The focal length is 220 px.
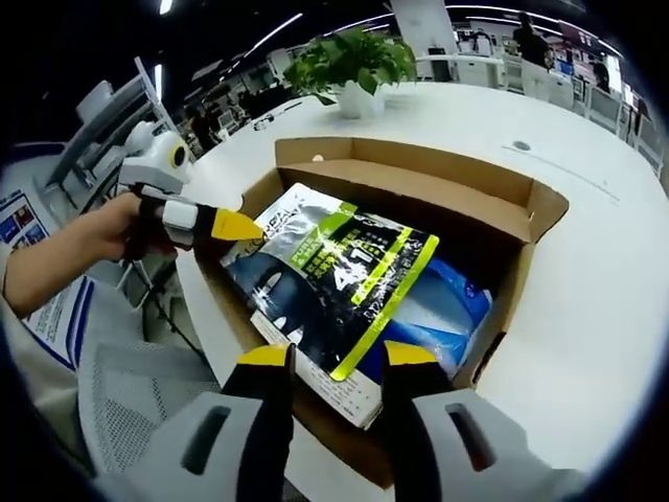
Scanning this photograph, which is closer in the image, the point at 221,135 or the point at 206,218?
the point at 206,218

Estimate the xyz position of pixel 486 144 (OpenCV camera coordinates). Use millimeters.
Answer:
(285, -193, 312)

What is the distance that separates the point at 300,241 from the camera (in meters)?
0.181

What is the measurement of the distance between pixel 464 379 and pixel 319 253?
131 millimetres

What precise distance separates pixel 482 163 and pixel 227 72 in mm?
6856

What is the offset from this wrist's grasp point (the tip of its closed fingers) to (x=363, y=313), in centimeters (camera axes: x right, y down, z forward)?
(0.6, -1.5, 0.3)

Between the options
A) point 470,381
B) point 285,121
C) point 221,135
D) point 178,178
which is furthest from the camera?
point 221,135

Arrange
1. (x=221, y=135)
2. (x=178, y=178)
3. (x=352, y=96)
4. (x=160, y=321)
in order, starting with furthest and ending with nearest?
(x=160, y=321), (x=221, y=135), (x=352, y=96), (x=178, y=178)

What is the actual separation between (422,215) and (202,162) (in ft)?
4.392

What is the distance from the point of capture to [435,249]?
0.476ft

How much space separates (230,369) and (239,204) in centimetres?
35.2

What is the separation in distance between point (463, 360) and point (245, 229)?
0.197 m

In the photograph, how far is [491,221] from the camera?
118 mm

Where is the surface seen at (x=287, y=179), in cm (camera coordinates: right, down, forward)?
(-6.2, -8.8, 27.3)

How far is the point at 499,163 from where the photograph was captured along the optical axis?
0.886ft

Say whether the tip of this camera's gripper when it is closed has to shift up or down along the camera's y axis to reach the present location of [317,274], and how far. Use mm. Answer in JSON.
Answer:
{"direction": "up", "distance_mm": 36}

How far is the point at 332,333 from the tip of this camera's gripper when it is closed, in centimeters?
1.3

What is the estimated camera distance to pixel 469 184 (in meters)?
0.237

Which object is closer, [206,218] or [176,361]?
[206,218]

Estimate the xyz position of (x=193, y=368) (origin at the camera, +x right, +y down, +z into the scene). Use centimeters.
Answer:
(-18.7, 16.0, 21.3)

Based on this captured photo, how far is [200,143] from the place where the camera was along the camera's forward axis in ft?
13.776

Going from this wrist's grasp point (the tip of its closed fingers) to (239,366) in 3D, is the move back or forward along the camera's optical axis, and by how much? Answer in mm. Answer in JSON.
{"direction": "back", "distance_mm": 49}

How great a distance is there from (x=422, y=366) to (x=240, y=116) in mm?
6008

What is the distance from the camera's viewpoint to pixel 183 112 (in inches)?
164.37

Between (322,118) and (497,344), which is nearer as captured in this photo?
(497,344)

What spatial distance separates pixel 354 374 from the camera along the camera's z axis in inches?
4.31

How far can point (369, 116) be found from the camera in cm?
56.0
